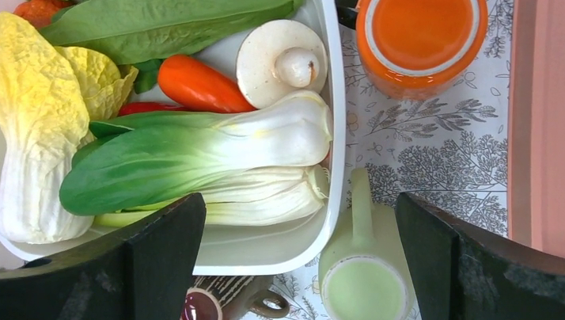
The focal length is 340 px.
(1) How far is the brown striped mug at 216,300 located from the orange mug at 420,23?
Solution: Around 25.2 cm.
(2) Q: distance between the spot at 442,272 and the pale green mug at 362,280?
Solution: Around 13.0 cm.
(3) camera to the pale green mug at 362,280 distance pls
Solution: Around 22.1 cm.
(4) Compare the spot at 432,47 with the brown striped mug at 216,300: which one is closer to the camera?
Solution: The spot at 432,47.
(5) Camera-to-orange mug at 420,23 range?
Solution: Around 21.5 cm.
